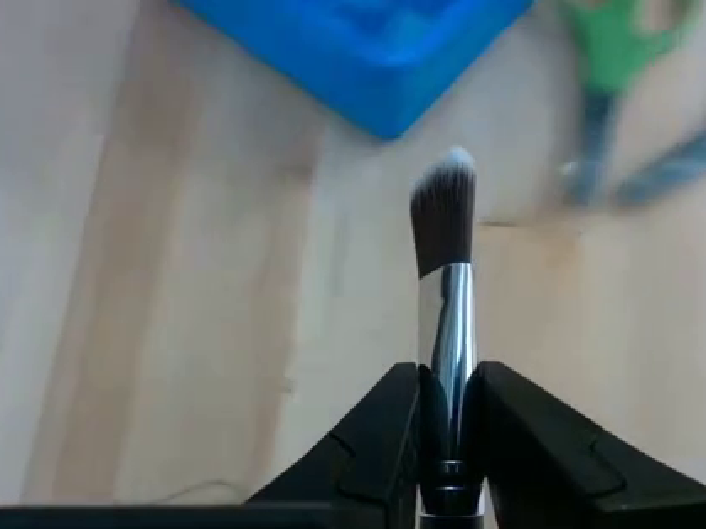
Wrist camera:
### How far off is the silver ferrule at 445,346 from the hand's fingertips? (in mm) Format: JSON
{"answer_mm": 14}

